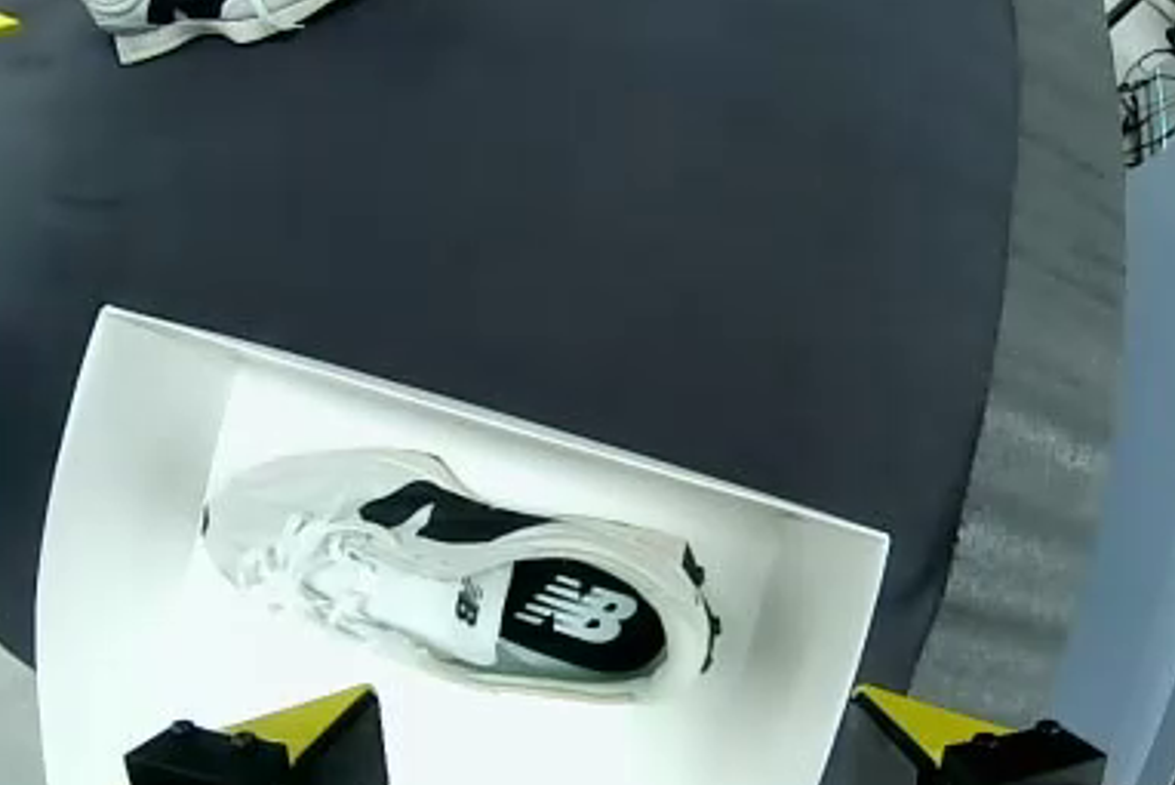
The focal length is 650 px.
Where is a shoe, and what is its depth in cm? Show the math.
Pixel: (367, 543)
Edges: (430, 665), (485, 502)
Apparent size = √((485 - 430)² + (665 - 502)²) = 172 px
Actual size ≈ 8.4 cm
Depth = focal length · actual size / apparent size = 650 · 8.4 / 172 = 31.7 cm
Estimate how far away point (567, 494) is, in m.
0.377
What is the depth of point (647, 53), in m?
0.392
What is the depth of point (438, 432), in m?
0.377
